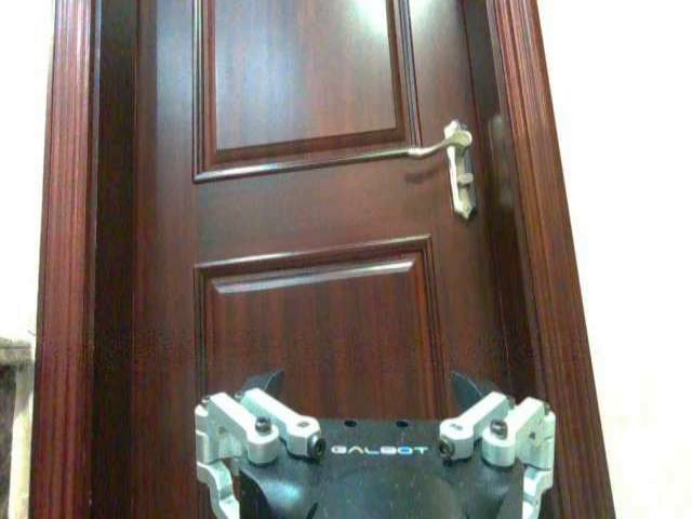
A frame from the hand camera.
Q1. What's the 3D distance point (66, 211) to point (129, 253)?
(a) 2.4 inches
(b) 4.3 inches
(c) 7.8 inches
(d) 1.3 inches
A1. (b) 4.3 inches

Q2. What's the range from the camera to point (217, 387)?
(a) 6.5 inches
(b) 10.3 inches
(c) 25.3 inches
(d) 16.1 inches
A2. (c) 25.3 inches

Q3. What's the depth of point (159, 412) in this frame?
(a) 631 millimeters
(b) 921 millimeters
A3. (a) 631 millimeters

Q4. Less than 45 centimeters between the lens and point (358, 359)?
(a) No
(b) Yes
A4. (a) No

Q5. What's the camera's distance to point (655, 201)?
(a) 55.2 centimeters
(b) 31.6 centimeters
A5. (a) 55.2 centimeters

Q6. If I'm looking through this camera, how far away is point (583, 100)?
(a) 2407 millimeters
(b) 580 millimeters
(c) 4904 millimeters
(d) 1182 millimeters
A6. (b) 580 millimeters

